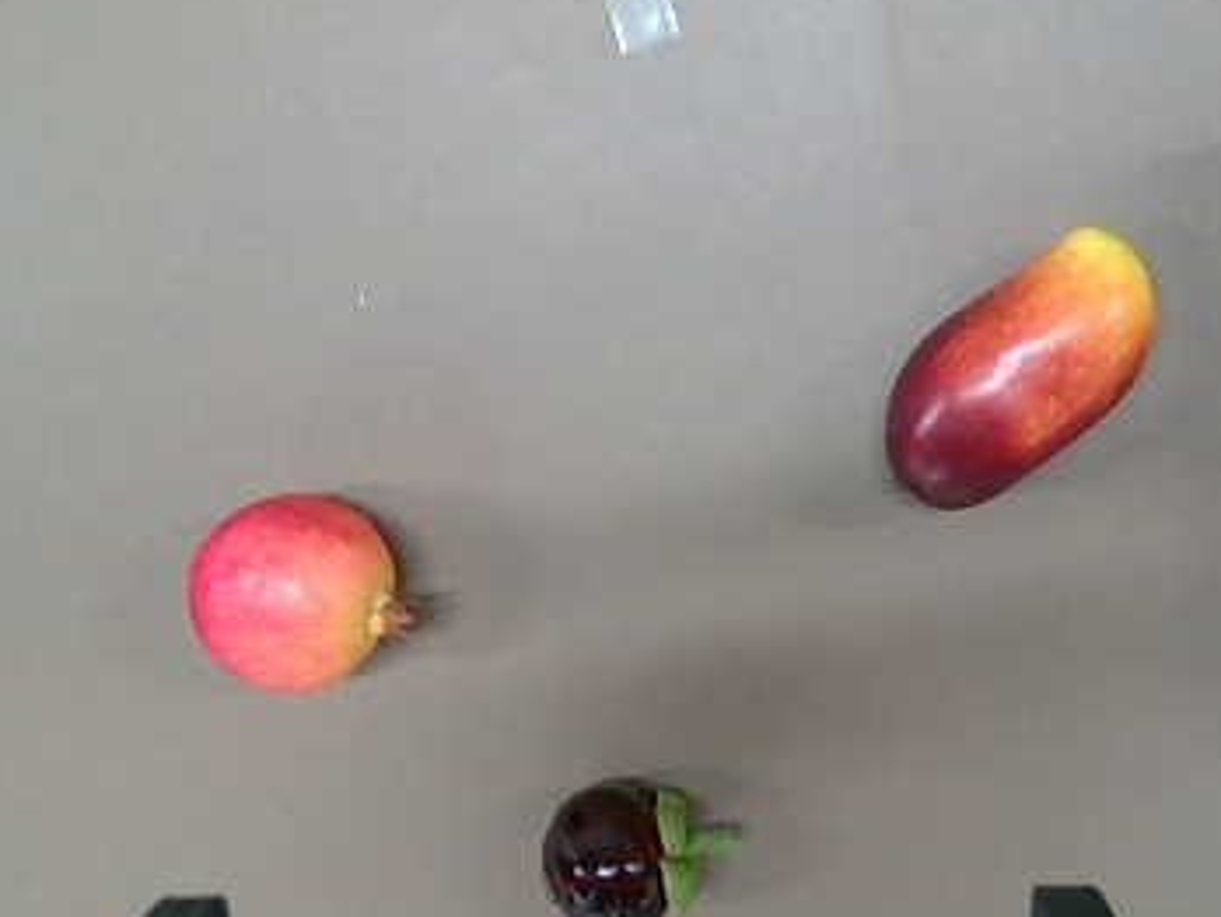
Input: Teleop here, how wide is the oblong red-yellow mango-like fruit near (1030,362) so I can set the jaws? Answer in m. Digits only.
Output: 0.062
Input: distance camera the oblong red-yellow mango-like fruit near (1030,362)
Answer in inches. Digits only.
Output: 18.9
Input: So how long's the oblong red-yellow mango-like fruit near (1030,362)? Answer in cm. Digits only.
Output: 11.5
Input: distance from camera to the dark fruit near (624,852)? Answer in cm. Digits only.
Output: 53.7
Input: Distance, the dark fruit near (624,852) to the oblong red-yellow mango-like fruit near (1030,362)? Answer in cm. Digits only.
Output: 24.9
